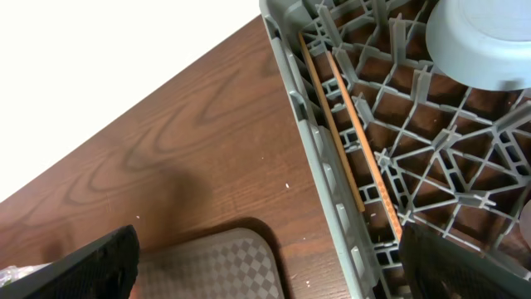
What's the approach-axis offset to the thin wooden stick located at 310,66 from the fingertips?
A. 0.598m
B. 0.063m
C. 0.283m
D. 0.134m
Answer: C
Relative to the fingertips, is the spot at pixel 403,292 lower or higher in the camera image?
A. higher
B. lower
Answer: B
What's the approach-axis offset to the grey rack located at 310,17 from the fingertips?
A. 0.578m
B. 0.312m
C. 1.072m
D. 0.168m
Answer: B
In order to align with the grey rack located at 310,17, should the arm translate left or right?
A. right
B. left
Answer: A
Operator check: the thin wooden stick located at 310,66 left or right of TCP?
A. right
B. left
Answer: A
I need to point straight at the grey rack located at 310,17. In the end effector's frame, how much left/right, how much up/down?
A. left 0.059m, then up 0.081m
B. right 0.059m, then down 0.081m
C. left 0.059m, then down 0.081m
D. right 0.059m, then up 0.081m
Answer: D
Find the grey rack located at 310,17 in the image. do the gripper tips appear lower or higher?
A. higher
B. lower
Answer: B
